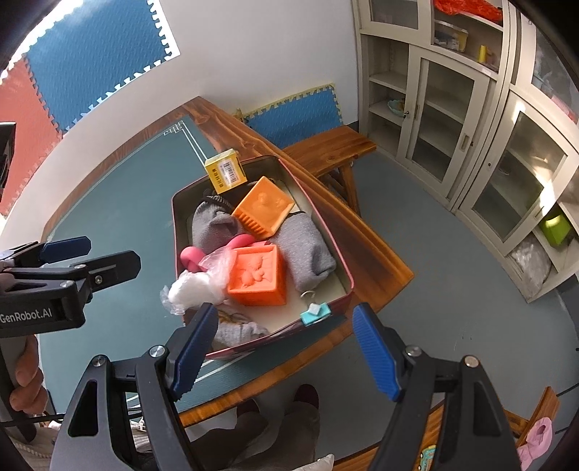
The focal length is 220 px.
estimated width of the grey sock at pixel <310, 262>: 1.9 inches
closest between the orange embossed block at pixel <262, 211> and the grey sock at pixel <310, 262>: the grey sock
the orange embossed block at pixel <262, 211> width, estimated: 2.1 inches
